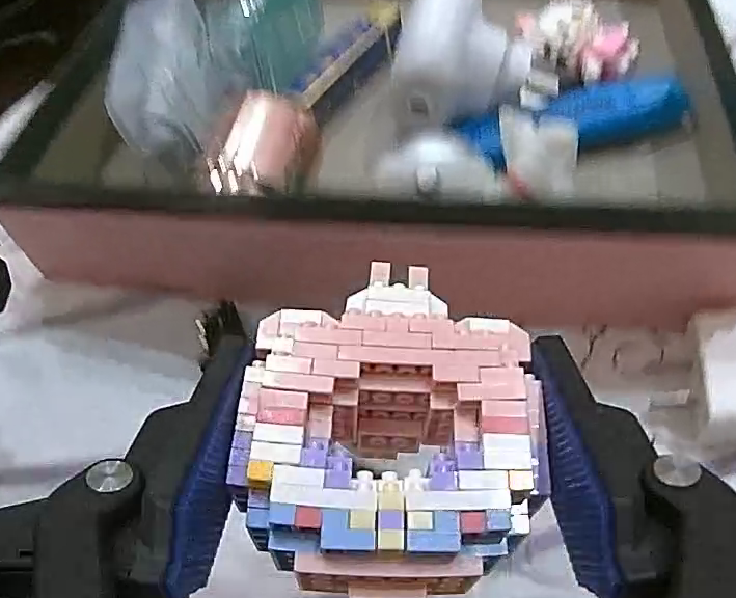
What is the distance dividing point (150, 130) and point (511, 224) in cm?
14.8

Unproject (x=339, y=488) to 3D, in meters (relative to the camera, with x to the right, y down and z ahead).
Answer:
(-0.004, 0.027, 0.089)

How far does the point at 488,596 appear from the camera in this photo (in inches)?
6.46

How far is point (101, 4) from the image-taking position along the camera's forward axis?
190.6cm

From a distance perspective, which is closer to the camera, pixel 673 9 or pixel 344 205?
pixel 344 205

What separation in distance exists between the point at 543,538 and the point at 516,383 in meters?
0.092

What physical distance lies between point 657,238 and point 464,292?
0.063 meters

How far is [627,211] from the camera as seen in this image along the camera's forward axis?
0.163m

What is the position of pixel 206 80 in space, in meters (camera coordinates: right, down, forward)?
(-0.067, -0.087, 0.244)

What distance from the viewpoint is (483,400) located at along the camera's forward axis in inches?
3.95

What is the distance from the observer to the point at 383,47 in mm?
291

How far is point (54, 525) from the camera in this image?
0.224ft

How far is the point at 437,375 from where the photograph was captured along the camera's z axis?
102 mm

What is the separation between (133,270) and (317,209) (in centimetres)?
8.9

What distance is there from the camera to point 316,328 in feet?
0.353

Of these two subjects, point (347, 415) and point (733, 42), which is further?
point (733, 42)

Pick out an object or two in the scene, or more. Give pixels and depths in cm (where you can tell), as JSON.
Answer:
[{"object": "pink box", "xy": [389, 256]}, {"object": "brick-built model", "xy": [389, 438], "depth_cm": 11.0}]

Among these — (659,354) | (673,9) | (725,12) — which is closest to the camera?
(659,354)
